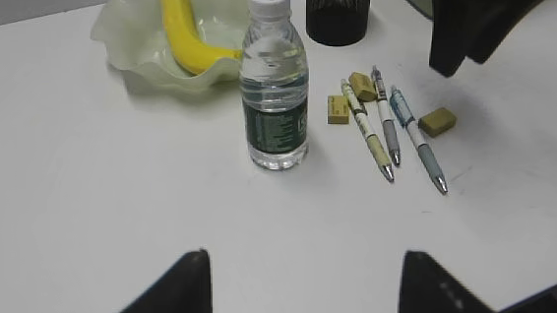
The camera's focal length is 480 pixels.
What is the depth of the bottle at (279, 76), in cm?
38.7
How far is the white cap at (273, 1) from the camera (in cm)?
34.0
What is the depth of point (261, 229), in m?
0.410
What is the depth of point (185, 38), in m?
0.537
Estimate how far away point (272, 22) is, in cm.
35.0
